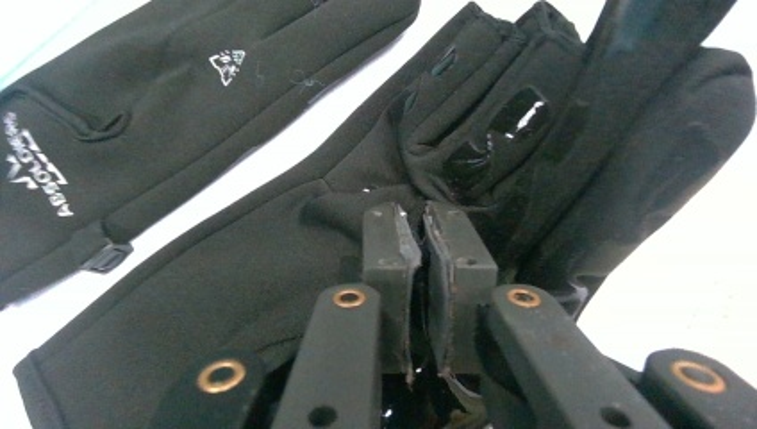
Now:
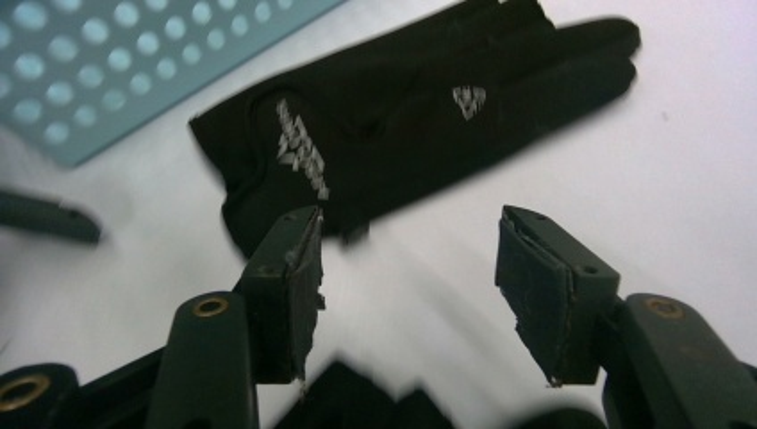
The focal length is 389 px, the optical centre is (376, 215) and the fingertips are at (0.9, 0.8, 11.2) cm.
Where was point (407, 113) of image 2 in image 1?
[157, 94]
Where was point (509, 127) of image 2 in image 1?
[274, 89]
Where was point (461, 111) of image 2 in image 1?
[220, 79]
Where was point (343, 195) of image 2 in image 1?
[86, 207]
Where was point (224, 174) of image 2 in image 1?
out of view
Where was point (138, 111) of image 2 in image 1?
out of view
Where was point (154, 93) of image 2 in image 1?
out of view
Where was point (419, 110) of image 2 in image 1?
[171, 87]
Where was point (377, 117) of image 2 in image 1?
[122, 106]
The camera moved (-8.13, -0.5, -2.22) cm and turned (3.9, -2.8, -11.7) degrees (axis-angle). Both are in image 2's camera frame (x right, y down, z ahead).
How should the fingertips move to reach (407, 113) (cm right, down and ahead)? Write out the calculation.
Match in image 1: (157, 94)
Lens distortion: small
With the camera's turn undone = (157, 94) rotated by (-3.9, 2.8, 11.7) degrees = (210, 87)
Disparity in x = 210 − 407 = -197 px
Pixels from centre = 210 − 376 = -166 px
Depth = (focal length × move right − pixels from centre × move ahead) ÷ disparity = (389 × (-8.13) − (-166) × (-2.22)) ÷ (-197) = (-3162.57 − 368.52) ÷ (-197) = -3531.09 ÷ (-197) = 17.9 cm
Right of the camera = (x − centre x) × depth ÷ focal length = (407 − 376) × 17.9 ÷ 389 = 1.4 cm
Down from the camera = (y − centre y) × depth ÷ focal length = (113 − 215) × 17.9 ÷ 389 = -4.7 cm
Offset = (right, down, depth) − fingertips = (1.4, -4.7, 17.9) − (0.9, 0.8, 11.2) = (0.5, -5.5, 6.7) cm
Between the fingers? no
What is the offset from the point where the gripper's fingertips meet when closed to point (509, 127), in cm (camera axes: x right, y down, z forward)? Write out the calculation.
Match in image 1: (274, 89)
Lens distortion: small
With the camera's turn undone = (274, 89) rotated by (-3.9, 2.8, 11.7) degrees = (320, 103)
Disparity in x = 320 − 509 = -189 px
Pixels from centre = 320 − 376 = -56 px
Depth = (focal length × move right − pixels from centre × move ahead) ÷ disparity = (389 × (-8.13) − (-56) × (-2.22)) ÷ (-189) = (-3162.57 − 124.32) ÷ (-189) = -3286.89 ÷ (-189) = 17.4 cm
Right of the camera = (x − centre x) × depth ÷ focal length = (509 − 376) × 17.4 ÷ 389 = 5.9 cm
Down from the camera = (y − centre y) × depth ÷ focal length = (127 − 215) × 17.4 ÷ 389 = -3.9 cm
Offset = (right, down, depth) − fingertips = (5.9, -3.9, 17.4) − (0.9, 0.8, 11.2) = (5.0, -4.7, 6.2) cm
Between the fingers? no
